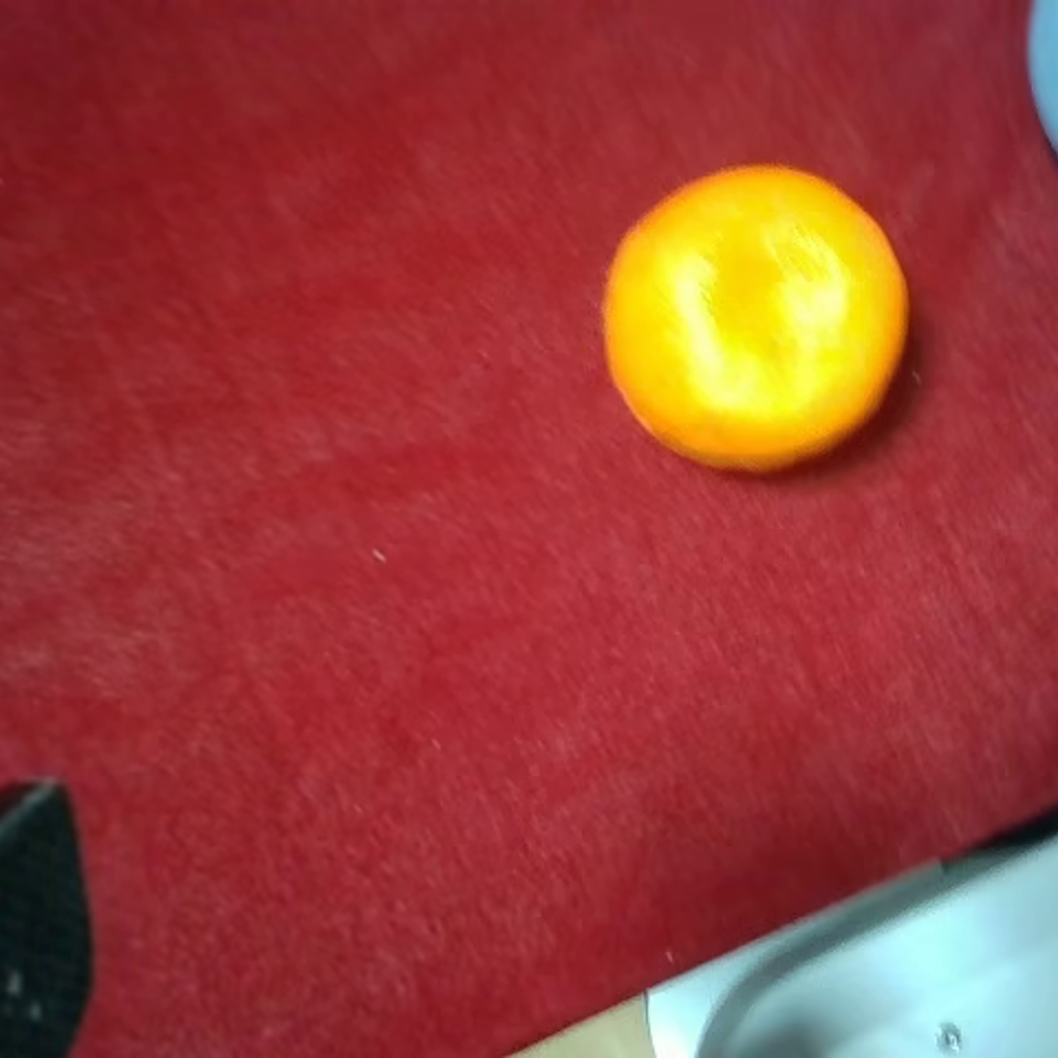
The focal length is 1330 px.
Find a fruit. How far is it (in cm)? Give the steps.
Pixel: (757, 316)
Edge pixels: (624, 397), (887, 240)
Span in pixels = √((887 - 624)² + (397 - 240)²) = 306 px
Real span ≈ 7.2 cm
Distance = focal length · real span / span in pixels = 1330 · 7.2 / 306 = 31.3 cm
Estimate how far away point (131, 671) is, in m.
0.34
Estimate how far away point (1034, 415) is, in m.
0.37
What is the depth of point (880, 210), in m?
0.37
